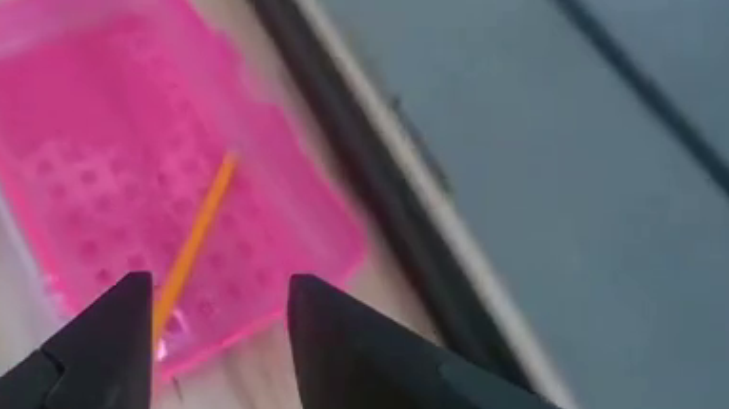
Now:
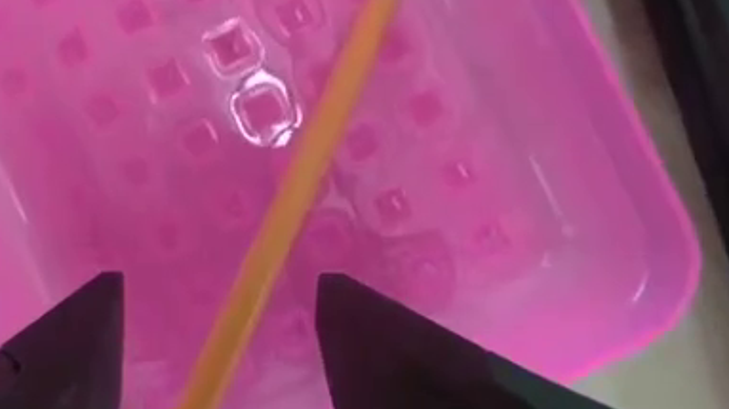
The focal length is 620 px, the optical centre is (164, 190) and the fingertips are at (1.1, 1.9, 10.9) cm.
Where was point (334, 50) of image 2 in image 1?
[208, 182]
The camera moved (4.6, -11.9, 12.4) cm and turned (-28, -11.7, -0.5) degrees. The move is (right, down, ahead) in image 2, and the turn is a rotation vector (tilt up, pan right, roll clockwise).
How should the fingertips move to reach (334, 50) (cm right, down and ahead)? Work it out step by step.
Match in image 1: (208, 182)
Lens distortion: small
With the camera's turn undone = (208, 182) rotated by (28, 11.7, 0.5) degrees = (359, -157)
Shift in y = -157 − 50 = -207 px
Pixels from centre = -157 − 190 = -347 px
Depth = (focal length × move down − pixels from centre × move ahead) / shift = (620 × (-11.9) − (-347) × 12.4) / (-207) = (-7378 − (-4302.8)) / (-207) = -3075.2 / (-207) = 14.9 cm
Right of the camera = (x − centre x) × depth / focal length = (334 − 164) × 14.9 / 620 = 4.1 cm
Down from the camera = (y − centre y) × depth / focal length = (50 − 190) × 14.9 / 620 = -3.4 cm
From the fingertips = (right, down, depth) − fingertips = (4.1, -3.4, 14.9) − (1.1, 1.9, 10.9) = (3.0, -5.3, 4.0) cm
Is that point where the fingertips would close? no
